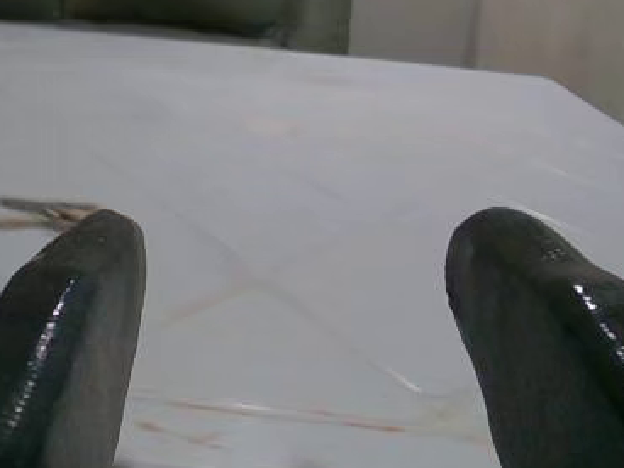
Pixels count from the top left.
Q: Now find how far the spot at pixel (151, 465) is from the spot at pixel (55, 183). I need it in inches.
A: ~8.9 inches
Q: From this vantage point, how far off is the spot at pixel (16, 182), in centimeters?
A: ~37.1 centimeters
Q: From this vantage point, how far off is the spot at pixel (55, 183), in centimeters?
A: ~37.6 centimeters
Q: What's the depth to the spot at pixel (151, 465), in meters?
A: ~0.195 meters
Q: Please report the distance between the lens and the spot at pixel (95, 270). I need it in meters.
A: ~0.076 meters
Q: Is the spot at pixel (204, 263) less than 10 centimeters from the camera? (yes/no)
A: no
